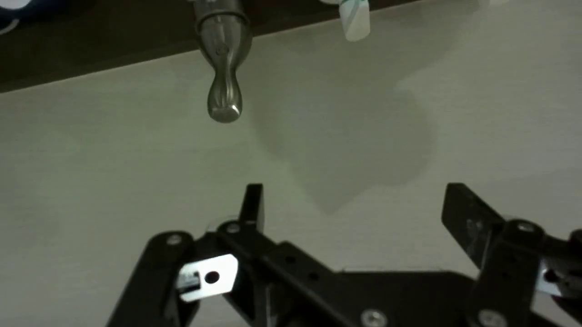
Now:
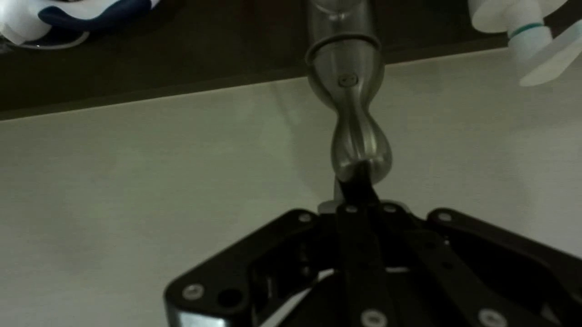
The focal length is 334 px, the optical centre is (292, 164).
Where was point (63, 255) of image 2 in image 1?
[24, 216]
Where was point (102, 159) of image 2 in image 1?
[48, 130]
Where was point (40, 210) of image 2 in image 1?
out of view
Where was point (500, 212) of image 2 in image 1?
[365, 138]
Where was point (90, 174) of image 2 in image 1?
[38, 144]
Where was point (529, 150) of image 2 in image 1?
[381, 90]
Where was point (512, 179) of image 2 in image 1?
[371, 112]
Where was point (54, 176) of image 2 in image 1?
[5, 149]
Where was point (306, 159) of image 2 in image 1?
hidden
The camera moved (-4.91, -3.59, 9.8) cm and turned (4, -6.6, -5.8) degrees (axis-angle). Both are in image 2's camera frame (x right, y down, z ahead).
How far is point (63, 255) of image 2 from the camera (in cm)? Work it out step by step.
Same point in image 1: (24, 216)
Lens distortion: small
Without the rotation = (24, 216) rotated by (-4, 6.6, 5.8) degrees = (75, 211)
Disparity in y = 211 − 255 = -44 px
Pixels from centre = 211 − 164 = 47 px
Depth = (focal length × move down − pixels from centre × move ahead) / disparity = (334 × (-3.59) − 47 × 9.8) / (-44) = (-1199.06 − 460.6) / (-44) = -1659.66 / (-44) = 37.7 cm
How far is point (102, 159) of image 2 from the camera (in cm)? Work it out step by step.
Same point in image 1: (48, 130)
Lens distortion: small
Without the rotation = (48, 130) rotated by (-4, 6.6, 5.8) degrees = (107, 134)
Disparity in y = 134 − 159 = -25 px
Pixels from centre = 134 − 164 = -30 px
Depth = (focal length × move down − pixels from centre × move ahead) / disparity = (334 × (-3.59) − (-30) × 9.8) / (-25) = (-1199.06 − (-294)) / (-25) = -905.06 / (-25) = 36.2 cm
